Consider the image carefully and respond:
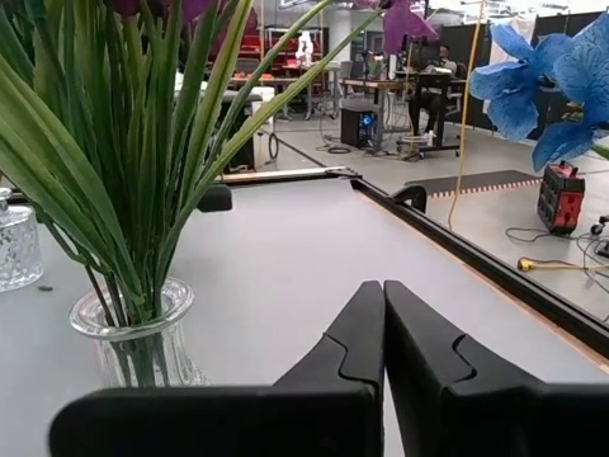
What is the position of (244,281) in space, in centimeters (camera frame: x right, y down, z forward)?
(-6.7, 6.0, 47.9)

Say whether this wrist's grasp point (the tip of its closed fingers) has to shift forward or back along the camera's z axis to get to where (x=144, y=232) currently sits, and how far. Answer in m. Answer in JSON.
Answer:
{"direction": "forward", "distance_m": 0.061}

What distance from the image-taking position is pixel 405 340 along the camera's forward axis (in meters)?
0.08

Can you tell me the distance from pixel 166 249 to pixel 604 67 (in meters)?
0.16

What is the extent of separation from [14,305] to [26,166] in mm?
373

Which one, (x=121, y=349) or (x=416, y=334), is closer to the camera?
(x=416, y=334)

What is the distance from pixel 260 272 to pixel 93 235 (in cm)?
34.5

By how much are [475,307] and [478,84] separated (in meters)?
0.37

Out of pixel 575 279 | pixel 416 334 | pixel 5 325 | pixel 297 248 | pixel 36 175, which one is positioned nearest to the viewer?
pixel 416 334

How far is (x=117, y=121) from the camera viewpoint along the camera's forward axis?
6.03 inches

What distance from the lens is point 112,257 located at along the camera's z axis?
16.3 centimetres

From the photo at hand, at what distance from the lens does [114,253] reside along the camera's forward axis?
0.535 ft

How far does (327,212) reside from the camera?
687 millimetres

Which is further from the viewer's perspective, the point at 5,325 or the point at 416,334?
the point at 5,325

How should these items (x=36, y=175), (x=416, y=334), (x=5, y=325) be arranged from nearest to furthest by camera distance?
(x=416, y=334), (x=36, y=175), (x=5, y=325)

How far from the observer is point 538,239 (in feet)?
9.02

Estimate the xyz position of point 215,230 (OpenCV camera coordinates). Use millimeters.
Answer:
(-128, 3, 614)

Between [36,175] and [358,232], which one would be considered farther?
[358,232]

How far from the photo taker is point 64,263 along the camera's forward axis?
52.2cm

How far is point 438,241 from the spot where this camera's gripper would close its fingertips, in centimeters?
49.8

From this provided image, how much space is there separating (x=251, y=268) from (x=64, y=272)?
215mm

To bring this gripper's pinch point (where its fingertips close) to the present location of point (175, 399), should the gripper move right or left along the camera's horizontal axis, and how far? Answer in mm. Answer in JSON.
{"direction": "left", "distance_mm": 32}

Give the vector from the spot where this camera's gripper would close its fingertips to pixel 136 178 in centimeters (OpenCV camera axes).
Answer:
(-8.3, -3.8, 5.3)

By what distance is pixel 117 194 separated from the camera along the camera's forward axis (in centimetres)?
16.1

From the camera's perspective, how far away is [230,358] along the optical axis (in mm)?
356

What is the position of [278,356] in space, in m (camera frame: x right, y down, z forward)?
(-0.021, 0.110, 0.356)

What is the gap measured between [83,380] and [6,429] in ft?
0.17
